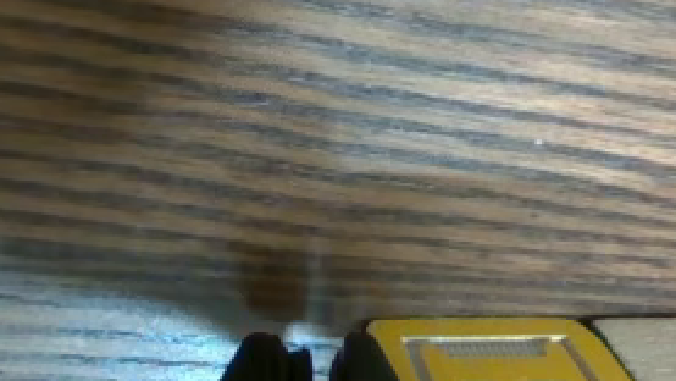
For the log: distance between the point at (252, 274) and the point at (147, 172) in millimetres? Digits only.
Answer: 19
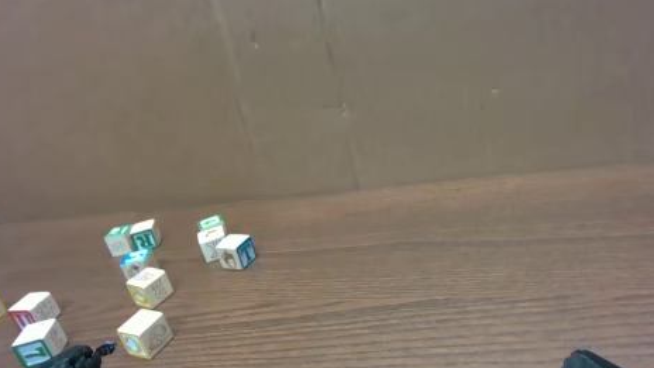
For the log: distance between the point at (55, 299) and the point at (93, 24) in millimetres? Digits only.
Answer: 392
